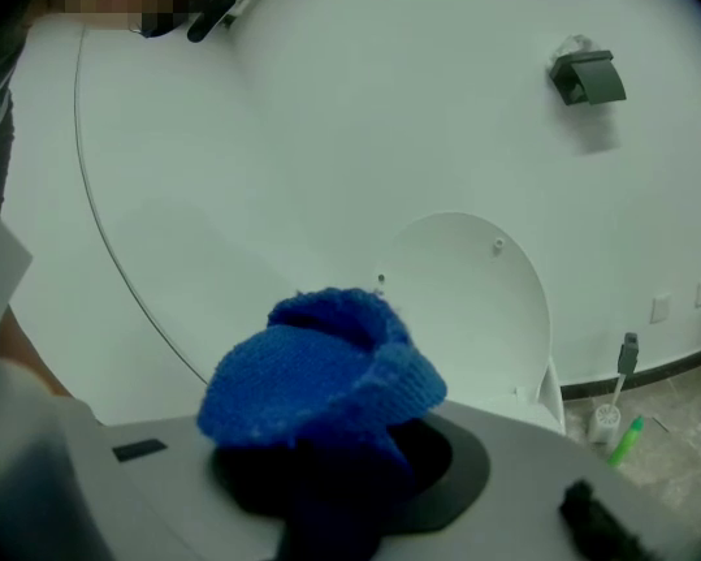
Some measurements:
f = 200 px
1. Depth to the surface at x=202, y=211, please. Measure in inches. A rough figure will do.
around 22 in
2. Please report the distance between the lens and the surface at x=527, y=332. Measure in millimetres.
around 269 mm
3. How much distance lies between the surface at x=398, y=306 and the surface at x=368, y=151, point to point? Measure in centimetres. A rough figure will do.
around 54 cm
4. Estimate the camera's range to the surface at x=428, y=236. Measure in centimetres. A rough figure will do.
around 36 cm
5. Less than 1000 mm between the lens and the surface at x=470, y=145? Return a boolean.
true
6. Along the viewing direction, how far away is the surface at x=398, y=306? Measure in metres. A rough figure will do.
around 0.44 m
